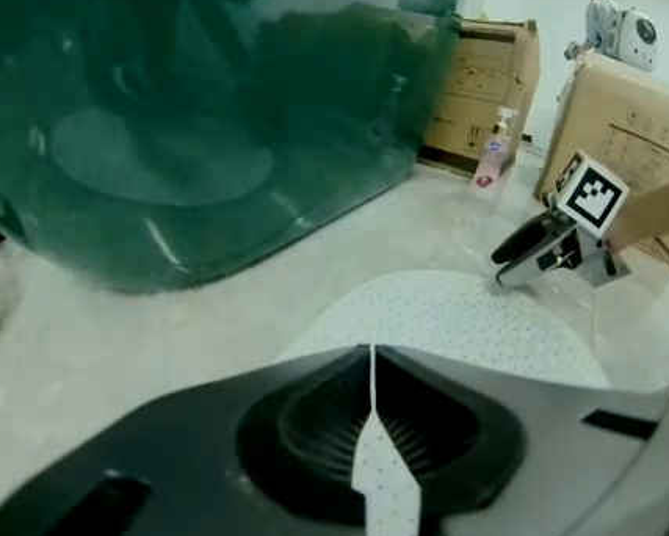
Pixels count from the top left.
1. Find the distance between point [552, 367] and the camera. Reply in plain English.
The camera sees point [552, 367] at a depth of 19.5cm.
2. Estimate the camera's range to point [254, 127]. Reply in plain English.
Point [254, 127] appears at a camera distance of 20.3cm.
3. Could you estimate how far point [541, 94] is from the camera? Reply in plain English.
The camera is separated from point [541, 94] by 164.6cm.
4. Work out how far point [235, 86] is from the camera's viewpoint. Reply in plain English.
The depth of point [235, 86] is 16.2cm.
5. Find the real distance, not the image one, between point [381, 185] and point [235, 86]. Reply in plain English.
The actual distance between point [381, 185] and point [235, 86] is close to 39.7cm.
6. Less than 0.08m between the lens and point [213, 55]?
No
